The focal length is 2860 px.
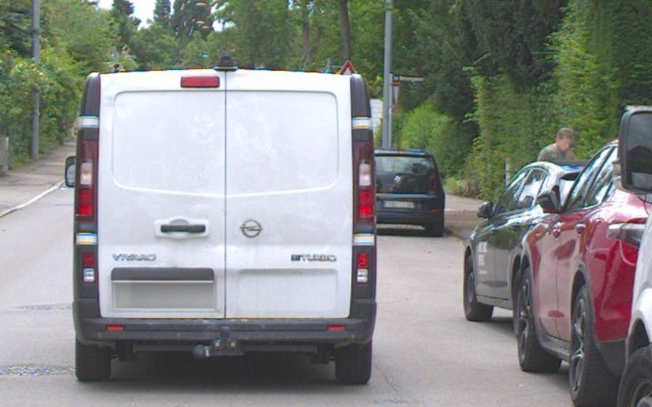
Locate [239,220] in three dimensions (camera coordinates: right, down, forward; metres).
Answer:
(-0.50, 0.10, 16.53)

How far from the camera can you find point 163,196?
1657cm

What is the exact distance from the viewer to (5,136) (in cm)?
7657

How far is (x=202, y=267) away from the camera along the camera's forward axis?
16.5m

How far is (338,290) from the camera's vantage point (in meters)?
16.6

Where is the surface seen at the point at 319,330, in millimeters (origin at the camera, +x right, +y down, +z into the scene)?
(-36, 725, 16472)

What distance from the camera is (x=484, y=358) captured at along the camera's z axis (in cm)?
2027

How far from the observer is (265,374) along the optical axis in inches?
719

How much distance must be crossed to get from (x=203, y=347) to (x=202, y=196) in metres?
0.87

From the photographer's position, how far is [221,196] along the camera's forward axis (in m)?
16.6

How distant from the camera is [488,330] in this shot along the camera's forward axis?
23.2 metres

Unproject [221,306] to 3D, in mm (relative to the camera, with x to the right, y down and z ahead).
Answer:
(-608, 596, 16573)

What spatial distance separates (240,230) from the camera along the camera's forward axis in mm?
16539
